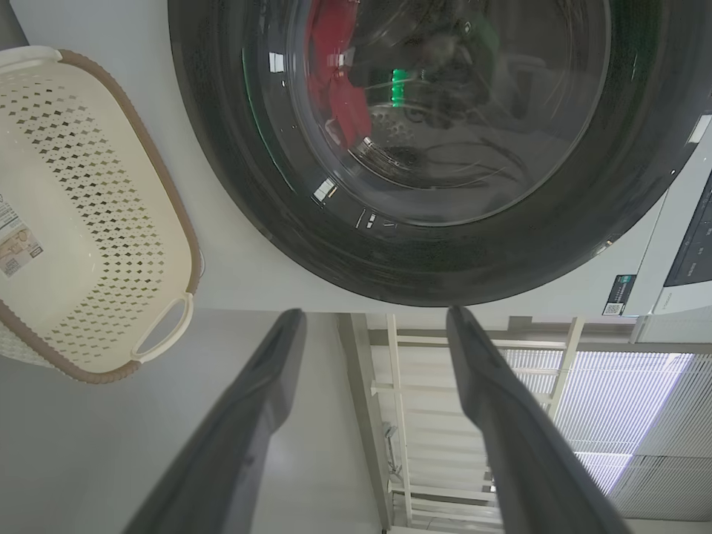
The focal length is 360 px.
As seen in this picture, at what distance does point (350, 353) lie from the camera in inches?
67.72

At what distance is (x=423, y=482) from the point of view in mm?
2388

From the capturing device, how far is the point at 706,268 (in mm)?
413

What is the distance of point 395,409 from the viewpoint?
2.061 meters

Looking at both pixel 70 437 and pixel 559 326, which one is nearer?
pixel 70 437

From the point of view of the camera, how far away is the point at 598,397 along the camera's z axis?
1813 millimetres

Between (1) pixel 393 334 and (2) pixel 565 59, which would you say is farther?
(1) pixel 393 334

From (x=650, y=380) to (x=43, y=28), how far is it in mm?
2386

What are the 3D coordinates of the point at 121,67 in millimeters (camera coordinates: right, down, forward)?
(-256, -218, 407)

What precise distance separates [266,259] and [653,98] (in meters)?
0.461

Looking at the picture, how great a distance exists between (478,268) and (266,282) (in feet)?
0.995

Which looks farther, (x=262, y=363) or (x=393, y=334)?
(x=393, y=334)

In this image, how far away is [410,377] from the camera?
76.03 inches

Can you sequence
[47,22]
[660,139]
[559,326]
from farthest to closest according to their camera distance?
[559,326] → [47,22] → [660,139]

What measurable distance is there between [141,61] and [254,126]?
0.147 meters

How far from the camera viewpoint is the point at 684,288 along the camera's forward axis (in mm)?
428

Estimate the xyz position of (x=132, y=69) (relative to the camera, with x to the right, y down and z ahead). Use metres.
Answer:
(-0.243, -0.216, 0.406)

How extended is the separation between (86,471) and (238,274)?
13.32 inches

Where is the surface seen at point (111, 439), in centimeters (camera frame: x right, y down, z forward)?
(-36.2, 25.6, 53.0)

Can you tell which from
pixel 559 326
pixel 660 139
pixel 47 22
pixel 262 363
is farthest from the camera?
pixel 559 326

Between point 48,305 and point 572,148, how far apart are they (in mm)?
626

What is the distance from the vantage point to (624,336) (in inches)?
62.29

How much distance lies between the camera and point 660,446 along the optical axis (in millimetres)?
1935
